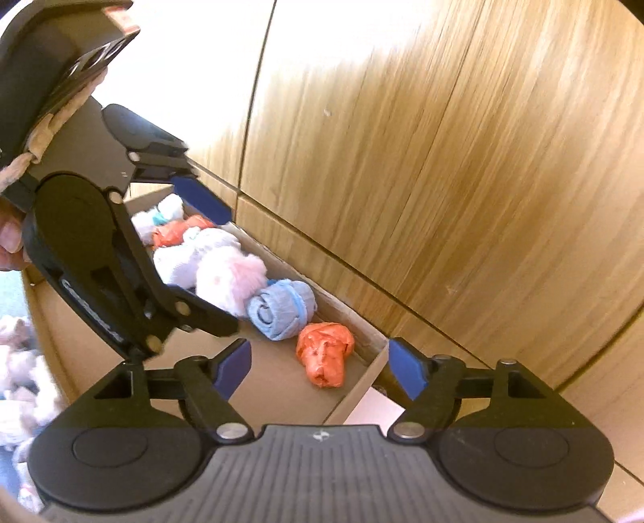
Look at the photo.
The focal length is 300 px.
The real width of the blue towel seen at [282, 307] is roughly 50 millimetres.
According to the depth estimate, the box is 206 millimetres from the camera.
